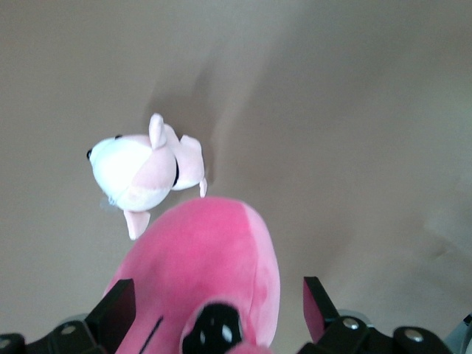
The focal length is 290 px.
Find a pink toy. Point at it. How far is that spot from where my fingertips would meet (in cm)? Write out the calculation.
Where the fingertips would meet: pixel (218, 282), depth ≈ 16.4 cm
Pink toy: pixel (202, 268), depth ≈ 18.7 cm
Ahead = object depth − fingertip depth = 18.7 − 16.4 = 2.3 cm
Right of the fingertips ≈ -1.2 cm
Down from the fingertips ≈ 0.0 cm
Straight-line distance = √(ahead² + right² + down²) = √(2.3² + (-1.2)² + 0.0²) = 2.6 cm
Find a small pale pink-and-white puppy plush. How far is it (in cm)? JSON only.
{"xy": [136, 169], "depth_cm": 35.1}
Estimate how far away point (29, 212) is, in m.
0.54
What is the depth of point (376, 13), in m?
0.45
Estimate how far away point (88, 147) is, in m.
0.51
